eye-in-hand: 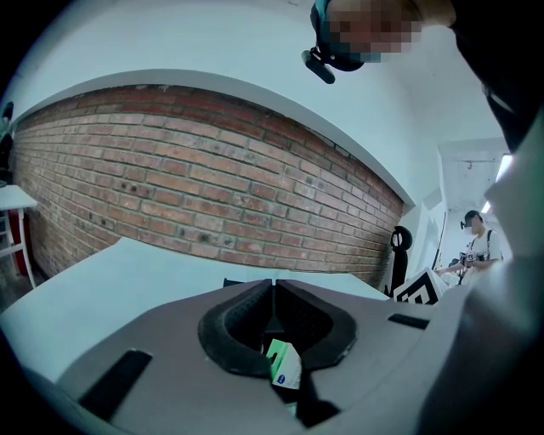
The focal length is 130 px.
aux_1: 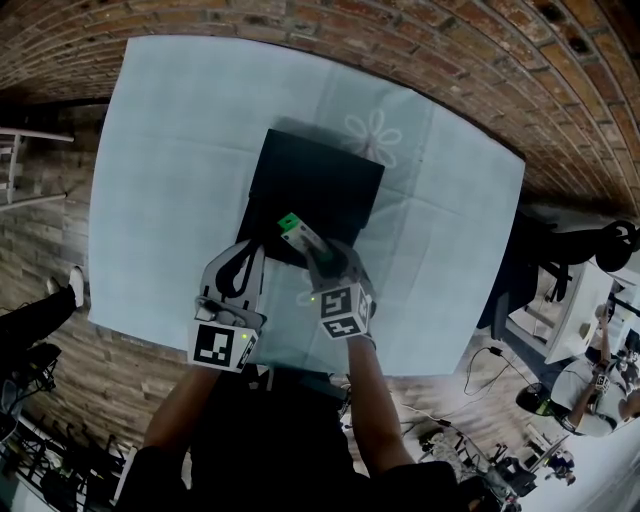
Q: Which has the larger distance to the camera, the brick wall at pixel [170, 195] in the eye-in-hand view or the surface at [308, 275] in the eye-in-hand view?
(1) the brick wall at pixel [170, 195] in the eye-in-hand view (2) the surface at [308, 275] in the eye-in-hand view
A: 2
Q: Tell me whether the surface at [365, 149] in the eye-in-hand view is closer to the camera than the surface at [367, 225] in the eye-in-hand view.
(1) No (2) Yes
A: 2
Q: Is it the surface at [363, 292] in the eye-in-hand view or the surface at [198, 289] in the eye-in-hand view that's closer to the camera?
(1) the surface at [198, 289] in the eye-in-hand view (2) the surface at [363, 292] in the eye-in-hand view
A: 1
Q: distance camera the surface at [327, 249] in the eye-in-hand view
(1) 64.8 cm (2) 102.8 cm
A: 1
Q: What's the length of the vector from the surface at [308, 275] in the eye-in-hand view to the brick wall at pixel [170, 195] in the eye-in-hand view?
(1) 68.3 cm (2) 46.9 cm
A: 1
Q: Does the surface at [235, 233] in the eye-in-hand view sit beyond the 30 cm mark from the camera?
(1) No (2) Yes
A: 2
